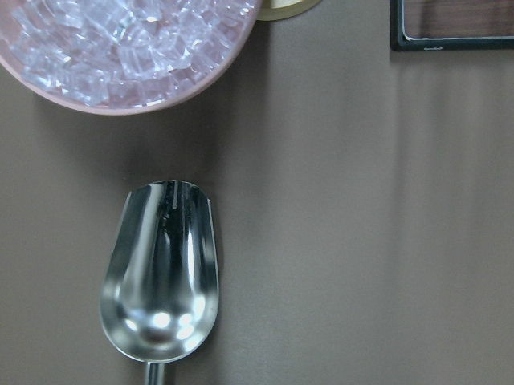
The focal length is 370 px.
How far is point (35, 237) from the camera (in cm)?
34.5
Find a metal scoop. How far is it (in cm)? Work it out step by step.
Location: (159, 297)
Edges: (104, 283), (218, 283)
Size in pixels = 218 - 104 = 114 px
True size ~ 9.6 cm
Depth = focal length * true size / size in pixels = 370 * 9.6 / 114 = 31.2 cm
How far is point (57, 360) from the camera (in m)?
0.351
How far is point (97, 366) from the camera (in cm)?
35.1
